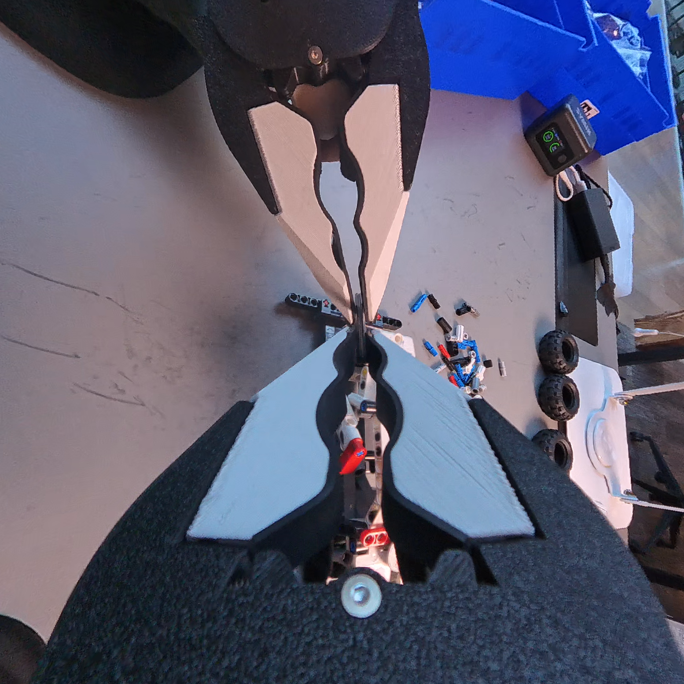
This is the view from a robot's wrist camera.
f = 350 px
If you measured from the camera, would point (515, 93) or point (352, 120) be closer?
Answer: point (352, 120)
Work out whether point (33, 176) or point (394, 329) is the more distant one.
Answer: point (394, 329)
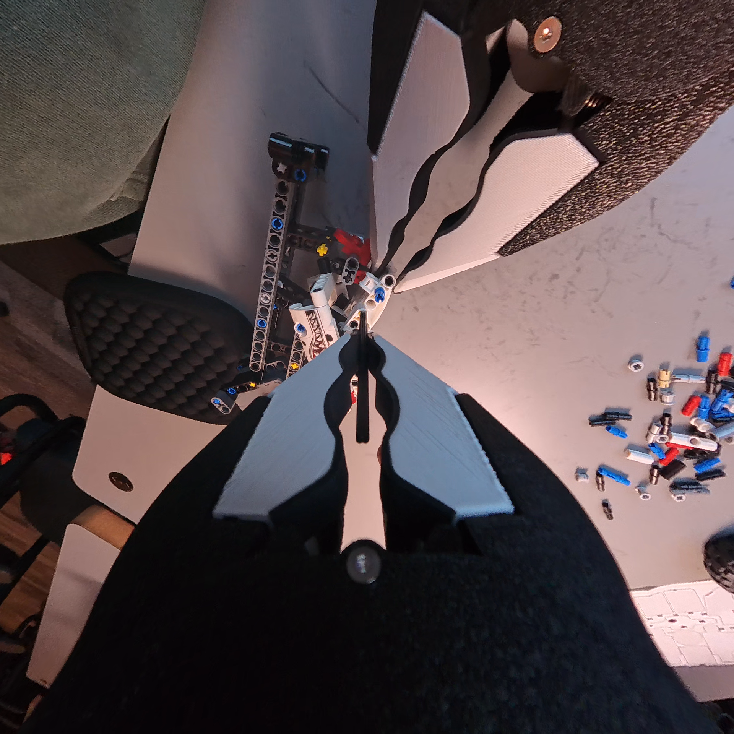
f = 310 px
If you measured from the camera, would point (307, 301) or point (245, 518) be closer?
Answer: point (245, 518)
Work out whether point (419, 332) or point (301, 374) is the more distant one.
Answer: point (419, 332)
